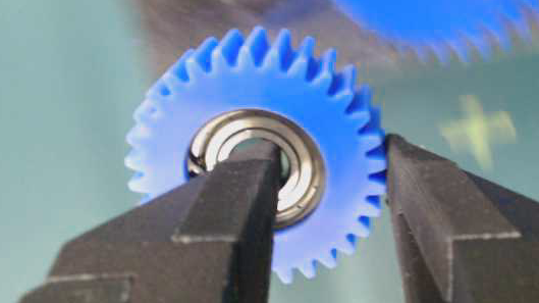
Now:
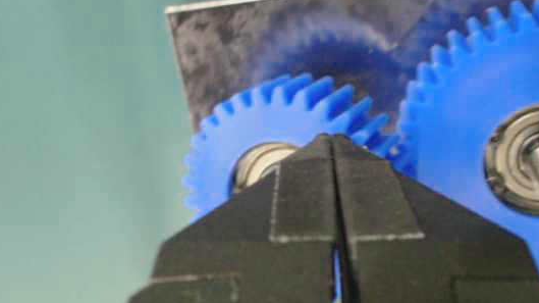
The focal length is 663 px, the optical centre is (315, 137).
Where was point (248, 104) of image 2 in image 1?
moved
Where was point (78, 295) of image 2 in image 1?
[44, 190]
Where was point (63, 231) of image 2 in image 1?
[28, 119]
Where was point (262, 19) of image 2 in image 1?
out of view
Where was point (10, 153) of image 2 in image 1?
out of view
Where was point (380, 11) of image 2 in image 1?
out of view
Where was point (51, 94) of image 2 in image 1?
out of view
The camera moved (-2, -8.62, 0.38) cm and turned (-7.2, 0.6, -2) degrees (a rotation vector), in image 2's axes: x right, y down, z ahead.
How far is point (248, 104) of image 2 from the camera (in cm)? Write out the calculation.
In image 1: it moved, so can't triangulate
Depth ≈ 18.3 cm
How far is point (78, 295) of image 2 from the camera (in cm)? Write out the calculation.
In image 1: (44, 190)
Lens distortion: small
With the camera's turn undone = (44, 190) rotated by (7.2, -0.6, 2) degrees = (36, 97)
Parallax in y = 97 - 295 = -198 px
Pixels from centre = 97 - 137 = -40 px
Depth = (focal length · move down - pixels from centre · move ahead) / parallax = (663 · (-8.62) - (-40) · 0.38) / (-198) = (-5715.06 - (-15.2)) / (-198) = -5699.86 / (-198) = 28.8 cm
